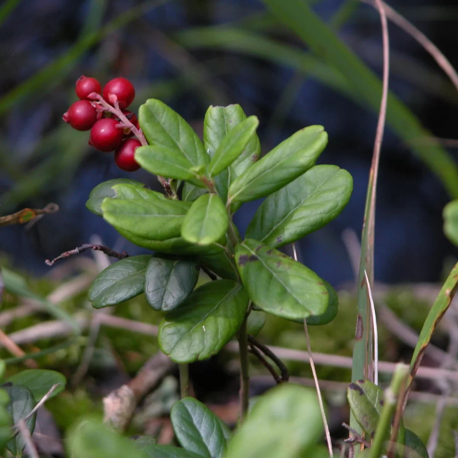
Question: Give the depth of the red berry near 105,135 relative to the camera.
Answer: The camera sees the red berry near 105,135 at a depth of 158 mm.

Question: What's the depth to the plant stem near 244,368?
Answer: The camera's distance to the plant stem near 244,368 comes out to 172 mm.

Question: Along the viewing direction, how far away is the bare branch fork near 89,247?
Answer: The scene depth at the bare branch fork near 89,247 is 169 mm.

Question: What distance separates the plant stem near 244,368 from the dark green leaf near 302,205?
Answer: Straight-line distance, the plant stem near 244,368 to the dark green leaf near 302,205: 41 mm.

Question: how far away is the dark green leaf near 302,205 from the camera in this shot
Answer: The camera is separated from the dark green leaf near 302,205 by 161 mm.

